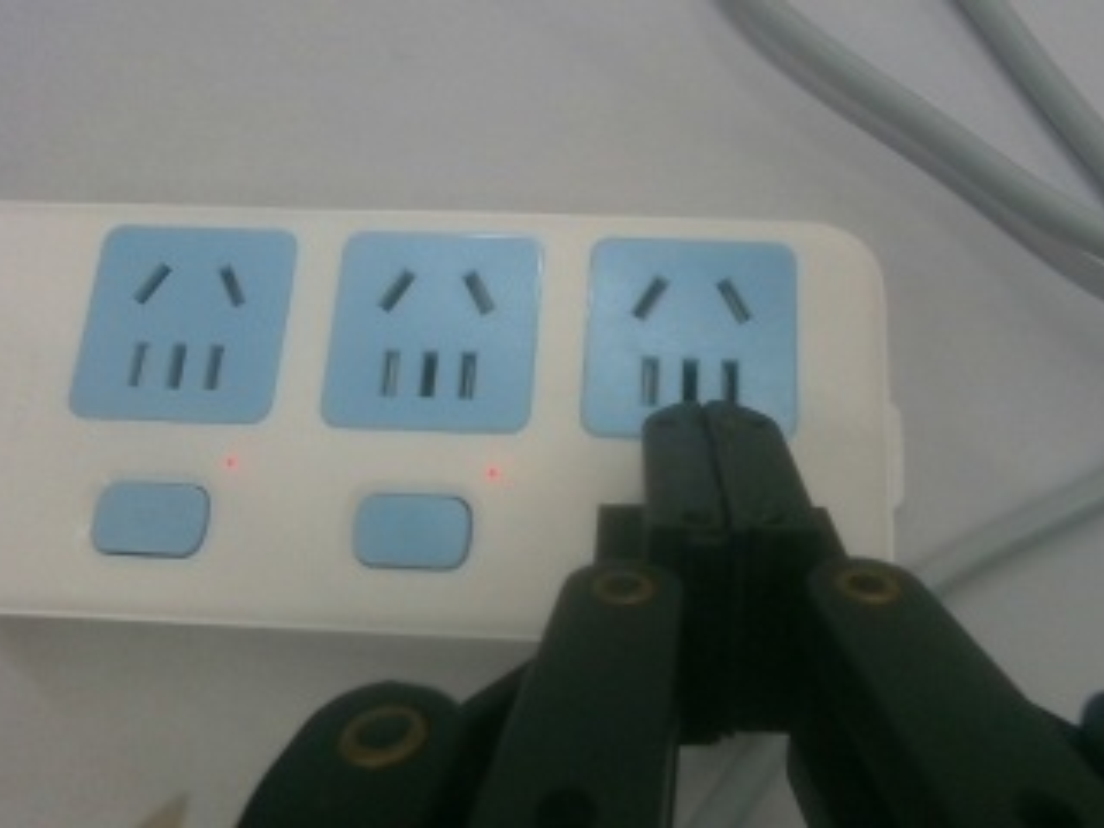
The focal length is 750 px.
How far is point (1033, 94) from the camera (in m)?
0.163
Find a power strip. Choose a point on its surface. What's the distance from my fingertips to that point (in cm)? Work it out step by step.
Where the fingertips would meet: pixel (696, 457), depth: about 11.2 cm
Power strip: pixel (274, 419), depth: about 12.0 cm
Ahead = object depth - fingertip depth = 12.0 - 11.2 = 0.8 cm
Right of the fingertips: about -6.7 cm
Down from the fingertips: about -0.6 cm
Total distance = sqrt(ahead^2 + right^2 + down^2) = sqrt(0.8^2 + (-6.7)^2 + (-0.6)^2) = 6.8 cm
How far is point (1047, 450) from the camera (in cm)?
14.7
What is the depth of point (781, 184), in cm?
16.2
